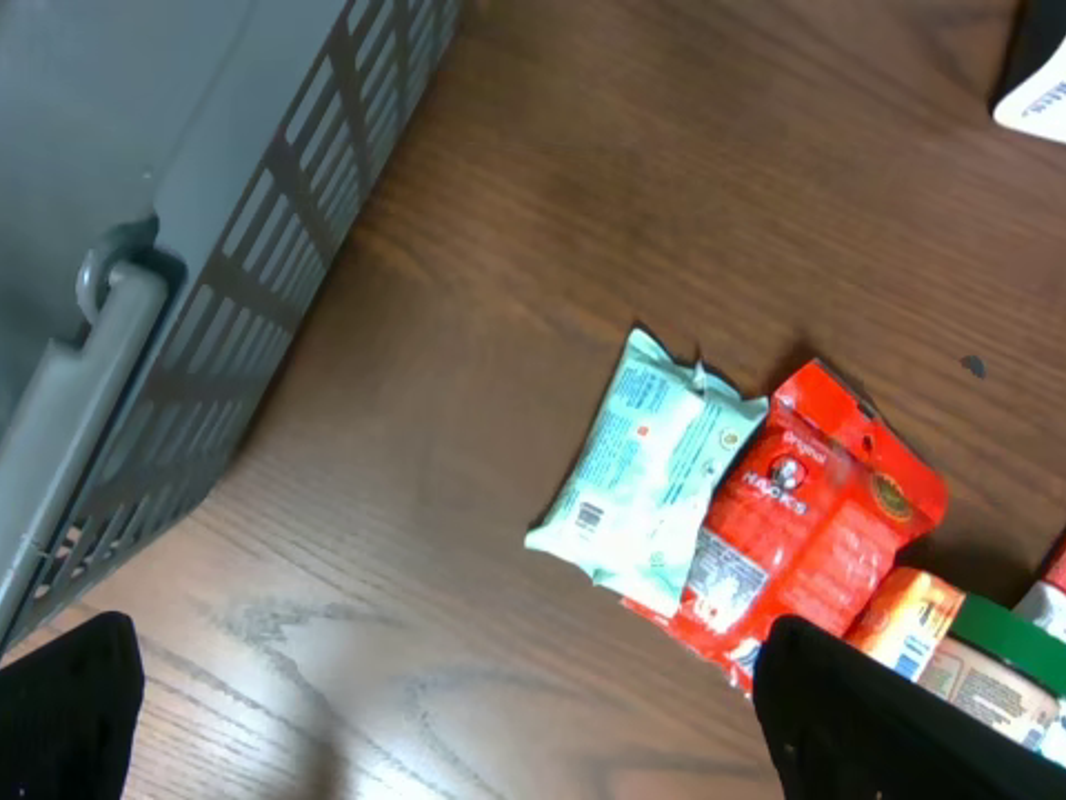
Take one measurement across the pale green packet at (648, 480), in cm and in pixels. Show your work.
Physical size ≈ 12.9 cm
Opposite edges: (596, 583), (704, 371)
Apparent size = √((704 - 596)² + (583 - 371)²) = 238 px
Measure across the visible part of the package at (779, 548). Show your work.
Physical size ≈ 15.8 cm
Opposite edges: (696, 647), (884, 425)
Apparent size = √((884 - 696)² + (647 - 425)²) = 291 px
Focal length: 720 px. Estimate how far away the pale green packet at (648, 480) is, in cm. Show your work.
Distance from the camera = focal length · physical size / apparent size = 720 · 12.9 / 238 = 39.0 cm
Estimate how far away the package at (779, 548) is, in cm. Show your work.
Distance from the camera = focal length · physical size / apparent size = 720 · 15.8 / 291 = 39.1 cm
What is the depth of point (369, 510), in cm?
40.7
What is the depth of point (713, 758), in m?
0.400
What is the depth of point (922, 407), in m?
0.404
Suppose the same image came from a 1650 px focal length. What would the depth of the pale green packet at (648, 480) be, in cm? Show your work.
Distance from the camera = focal length · physical size / apparent size = 1650 · 12.9 / 238 = 89.4 cm
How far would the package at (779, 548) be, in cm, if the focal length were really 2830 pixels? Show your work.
Distance from the camera = focal length · physical size / apparent size = 2830 · 15.8 / 291 = 153.7 cm
